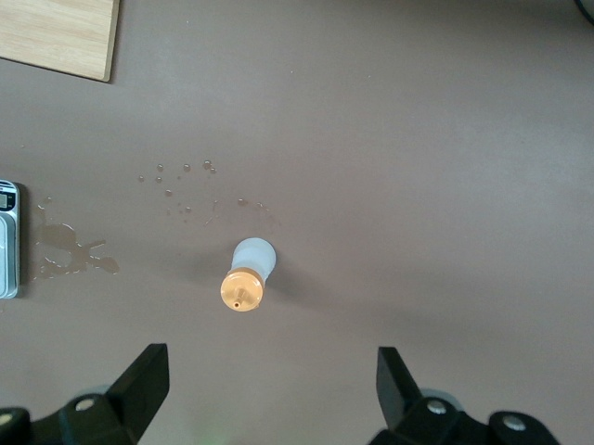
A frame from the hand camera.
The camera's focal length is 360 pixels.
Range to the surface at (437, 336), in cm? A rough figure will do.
Approximately 62cm.

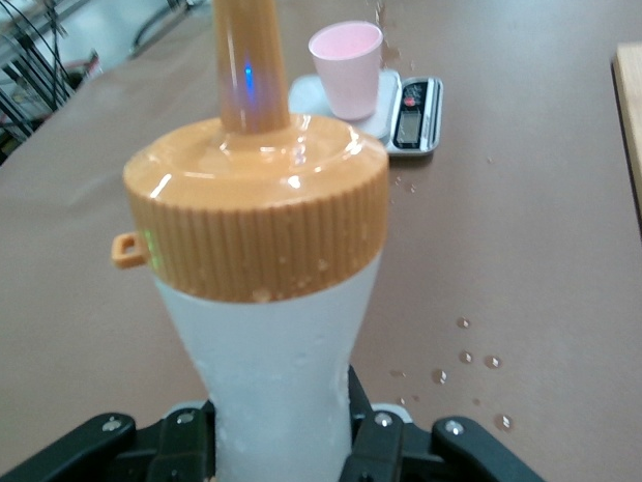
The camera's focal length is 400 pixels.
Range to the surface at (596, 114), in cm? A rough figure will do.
Approximately 45cm.

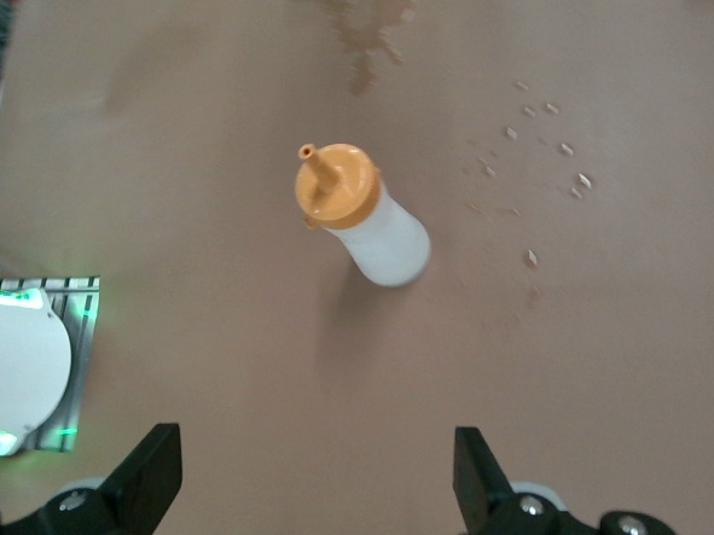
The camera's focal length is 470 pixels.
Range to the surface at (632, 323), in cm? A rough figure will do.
Approximately 37cm.

